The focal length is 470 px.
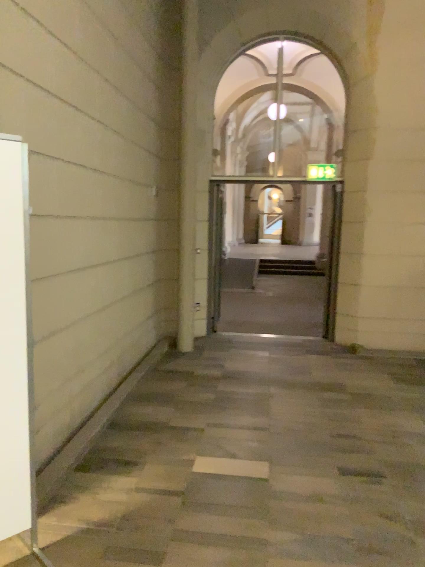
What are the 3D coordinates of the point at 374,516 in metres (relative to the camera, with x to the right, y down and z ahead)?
(0.90, 1.32, 2.58)

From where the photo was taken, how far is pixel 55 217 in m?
3.02

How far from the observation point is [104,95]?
377 centimetres

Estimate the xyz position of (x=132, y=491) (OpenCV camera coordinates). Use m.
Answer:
(-0.46, 1.26, 2.76)

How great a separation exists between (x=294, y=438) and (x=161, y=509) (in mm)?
1254

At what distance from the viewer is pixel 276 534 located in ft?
7.93

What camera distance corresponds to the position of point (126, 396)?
4.14 m

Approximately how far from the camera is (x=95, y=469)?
9.76ft

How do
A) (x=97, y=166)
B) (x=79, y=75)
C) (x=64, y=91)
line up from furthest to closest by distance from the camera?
(x=97, y=166) → (x=79, y=75) → (x=64, y=91)

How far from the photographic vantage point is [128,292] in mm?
4738

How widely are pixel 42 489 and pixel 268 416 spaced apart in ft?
6.11

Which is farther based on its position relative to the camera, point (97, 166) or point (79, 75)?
point (97, 166)

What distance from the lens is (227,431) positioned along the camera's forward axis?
3574 millimetres

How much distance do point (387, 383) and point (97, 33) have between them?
4.10 m

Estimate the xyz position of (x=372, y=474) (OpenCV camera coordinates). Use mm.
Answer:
(1031, 1265, 3014)

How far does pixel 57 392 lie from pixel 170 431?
2.99 ft

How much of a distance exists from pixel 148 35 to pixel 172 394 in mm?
3672

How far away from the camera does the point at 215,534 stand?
2.41m

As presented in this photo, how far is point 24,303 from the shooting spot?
6.80 feet

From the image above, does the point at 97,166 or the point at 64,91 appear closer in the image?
the point at 64,91

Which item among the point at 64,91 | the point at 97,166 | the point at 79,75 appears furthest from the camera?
the point at 97,166

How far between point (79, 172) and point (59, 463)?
197 cm
